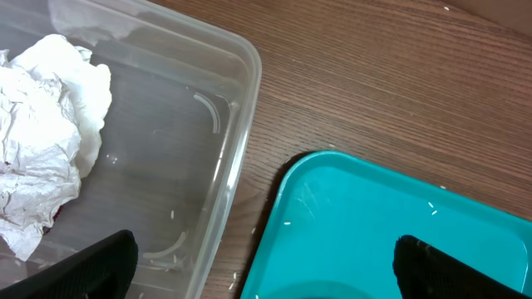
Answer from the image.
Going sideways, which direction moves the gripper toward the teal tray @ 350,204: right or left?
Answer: right
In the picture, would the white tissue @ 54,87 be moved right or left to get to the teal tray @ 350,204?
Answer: right
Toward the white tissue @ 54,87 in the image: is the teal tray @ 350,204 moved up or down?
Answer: up
